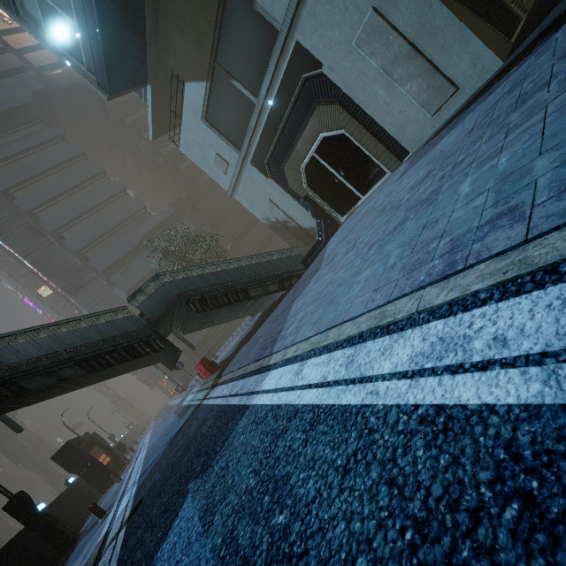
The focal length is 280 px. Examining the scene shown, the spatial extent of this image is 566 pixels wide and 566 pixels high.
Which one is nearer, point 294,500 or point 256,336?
point 294,500

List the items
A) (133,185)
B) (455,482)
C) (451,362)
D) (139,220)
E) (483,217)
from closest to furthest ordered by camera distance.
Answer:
1. (455,482)
2. (451,362)
3. (483,217)
4. (139,220)
5. (133,185)

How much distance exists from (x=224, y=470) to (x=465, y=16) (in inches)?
475

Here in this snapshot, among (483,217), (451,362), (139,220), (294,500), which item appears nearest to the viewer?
(451,362)

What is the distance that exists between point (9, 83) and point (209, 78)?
34063mm

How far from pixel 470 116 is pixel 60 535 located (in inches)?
749

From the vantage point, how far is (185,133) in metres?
16.0

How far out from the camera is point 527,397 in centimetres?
114

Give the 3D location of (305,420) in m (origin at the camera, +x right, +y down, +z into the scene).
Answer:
(0.21, 1.25, 2.58)

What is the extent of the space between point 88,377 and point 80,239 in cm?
2427

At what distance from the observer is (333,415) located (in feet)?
7.38

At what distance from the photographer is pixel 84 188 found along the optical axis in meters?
30.8

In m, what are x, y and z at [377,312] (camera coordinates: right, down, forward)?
(0.97, 0.30, 2.91)

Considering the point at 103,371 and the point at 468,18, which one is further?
the point at 103,371

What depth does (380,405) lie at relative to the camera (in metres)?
1.86

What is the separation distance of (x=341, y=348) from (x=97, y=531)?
1077cm

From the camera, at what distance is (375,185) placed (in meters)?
11.9

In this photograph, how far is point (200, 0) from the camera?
1070cm

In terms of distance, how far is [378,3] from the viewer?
811cm

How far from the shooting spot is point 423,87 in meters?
8.79

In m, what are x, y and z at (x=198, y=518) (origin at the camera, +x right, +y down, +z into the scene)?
(-0.90, 2.50, 3.00)

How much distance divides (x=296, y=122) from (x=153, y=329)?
393 inches
